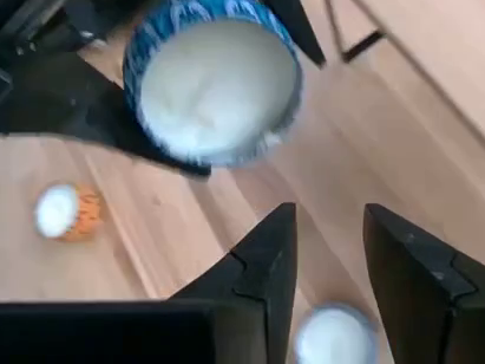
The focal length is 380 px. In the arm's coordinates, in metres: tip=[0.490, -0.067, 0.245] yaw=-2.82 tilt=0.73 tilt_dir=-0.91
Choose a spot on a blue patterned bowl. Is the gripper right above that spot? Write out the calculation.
Blue patterned bowl: pixel (202, 5)
Where the gripper would land: (391, 258)
Offset right in the image ≈ -0.036 m
Offset up in the image ≈ 0.064 m
Image right, in the arm's axes = (cos(yaw), sin(yaw)) = (cos(-2.82), sin(-2.82)) = (-0.949, -0.316)
Image up, in the arm's axes = (-sin(yaw), cos(yaw)) = (0.316, -0.949)
Move = offset right · image right + offset up · image up = -0.036 · (-0.949, -0.316) + 0.064 · (0.316, -0.949) = (0.054, -0.049) m
New position = tip + move = (0.490, -0.067) + (0.054, -0.049) = (0.544, -0.116) m
Length of the move = √(0.054² + (-0.049)²) = 0.073 m
Lined up (within 0.02 m)? 0.073 ≥ 0.02, so no
